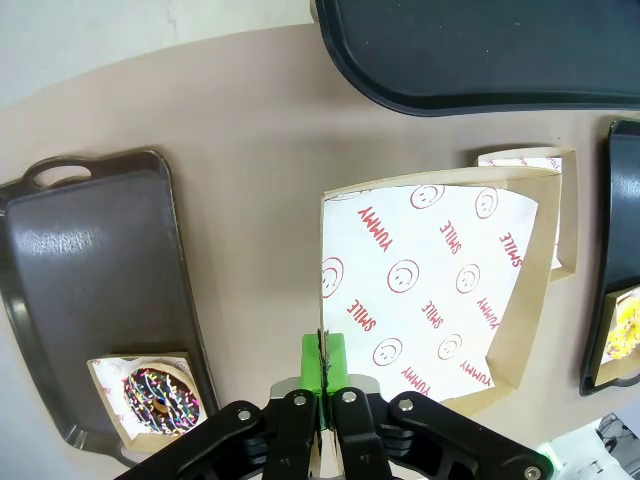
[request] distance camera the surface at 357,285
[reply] 16.1 centimetres from the camera.
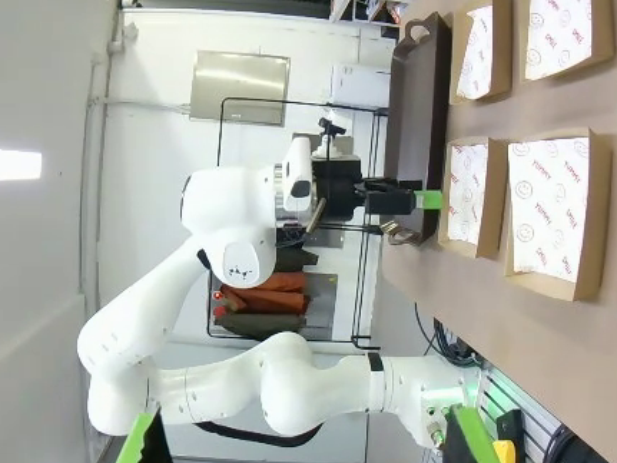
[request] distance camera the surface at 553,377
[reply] 44.7 centimetres from the camera.
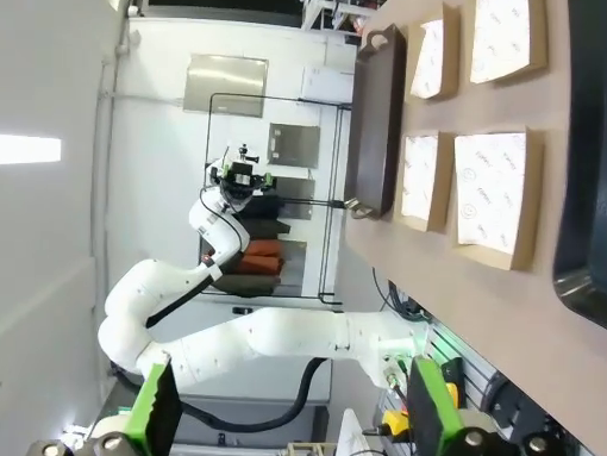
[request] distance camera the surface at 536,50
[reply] 36.5 centimetres from the camera.
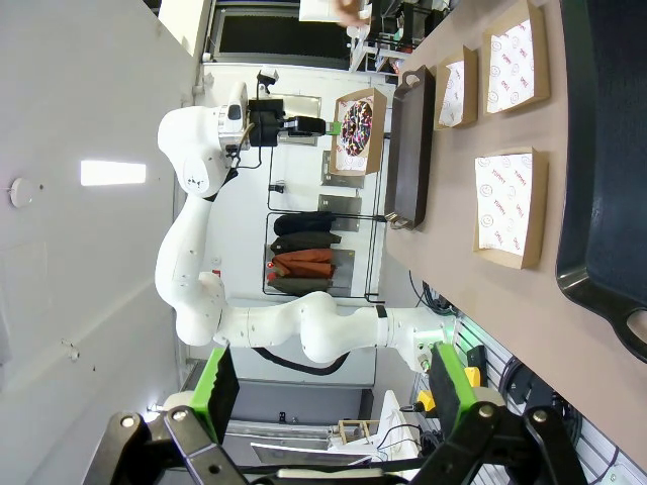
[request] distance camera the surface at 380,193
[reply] 445.2 centimetres from the camera.
